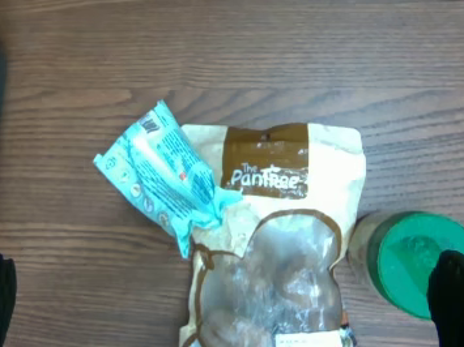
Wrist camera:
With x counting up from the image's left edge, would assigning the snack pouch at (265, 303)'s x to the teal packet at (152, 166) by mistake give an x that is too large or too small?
Too large.
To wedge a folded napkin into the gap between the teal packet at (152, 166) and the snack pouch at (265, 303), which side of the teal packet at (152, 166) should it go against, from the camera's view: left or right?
Right.
